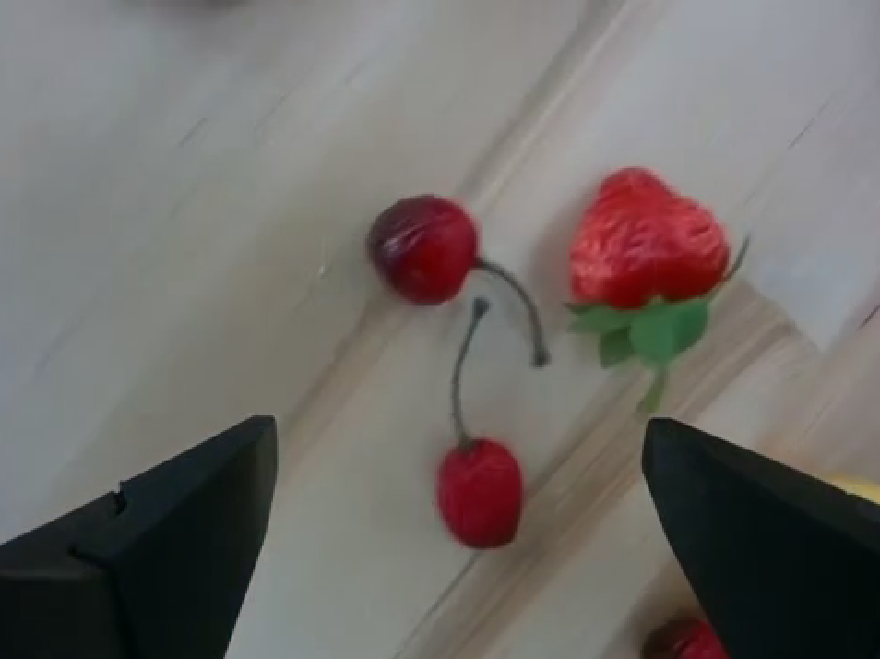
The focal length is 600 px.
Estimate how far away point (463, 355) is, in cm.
13.9
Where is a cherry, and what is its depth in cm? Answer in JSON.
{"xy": [423, 239], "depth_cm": 11.7}
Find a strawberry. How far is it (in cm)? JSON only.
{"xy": [648, 255], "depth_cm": 11.6}
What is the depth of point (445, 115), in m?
0.13
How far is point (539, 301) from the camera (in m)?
0.14
